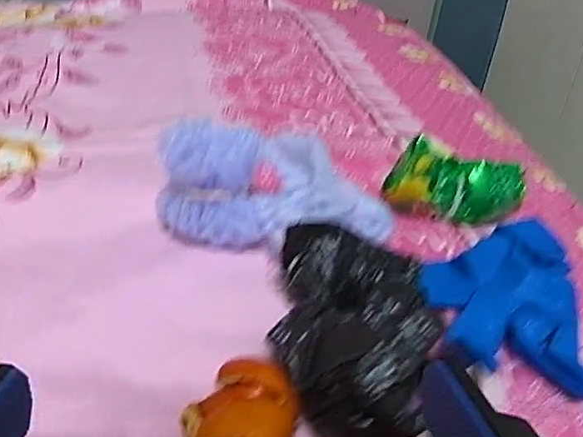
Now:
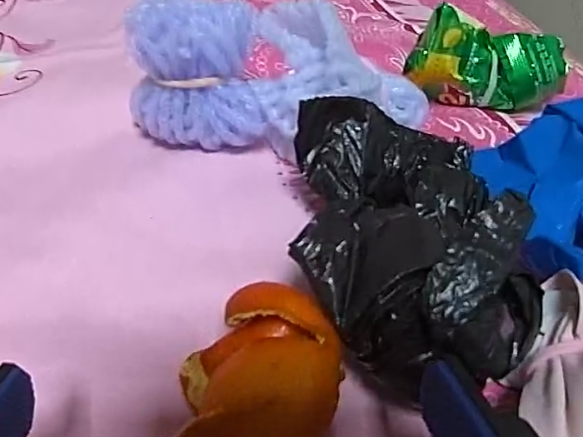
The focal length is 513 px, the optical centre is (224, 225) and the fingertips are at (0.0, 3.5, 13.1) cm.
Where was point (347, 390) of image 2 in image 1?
out of view
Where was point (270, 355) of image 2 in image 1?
[245, 408]
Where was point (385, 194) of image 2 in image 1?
[347, 296]
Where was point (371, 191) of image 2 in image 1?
[338, 293]
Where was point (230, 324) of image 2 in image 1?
[220, 384]
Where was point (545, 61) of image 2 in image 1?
[504, 184]
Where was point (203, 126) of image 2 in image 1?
[213, 230]
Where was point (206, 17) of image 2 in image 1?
[223, 146]
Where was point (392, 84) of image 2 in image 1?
[367, 205]
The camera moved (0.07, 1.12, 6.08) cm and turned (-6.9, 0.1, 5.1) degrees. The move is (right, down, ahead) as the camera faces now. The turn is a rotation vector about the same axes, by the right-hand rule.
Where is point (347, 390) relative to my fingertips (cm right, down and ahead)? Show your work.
In image 1: out of view, so can't triangulate
Estimated depth ≈ 14.4 cm
Right of the camera ≈ 3.7 cm
Down from the camera ≈ 4.9 cm
From the fingertips = (right, down, depth) - fingertips = (3.7, 4.9, 14.4) - (0.0, 3.5, 13.1) = (3.7, 1.4, 1.3) cm
Between the fingers? maybe
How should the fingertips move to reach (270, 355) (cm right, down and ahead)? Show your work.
In image 1: (245, 408)
Lens distortion: too large to triangulate
Estimated depth ≈ 12.6 cm
Right of the camera = (x - centre x) * depth / focal length = (270 - 224) * 12.6 / 513 = 1.1 cm
Down from the camera = (y - centre y) * depth / focal length = (355 - 225) * 12.6 / 513 = 3.2 cm
From the fingertips = (right, down, depth) - fingertips = (1.1, 3.2, 12.6) - (0.0, 3.5, 13.1) = (1.1, -0.3, -0.5) cm
Between the fingers? yes
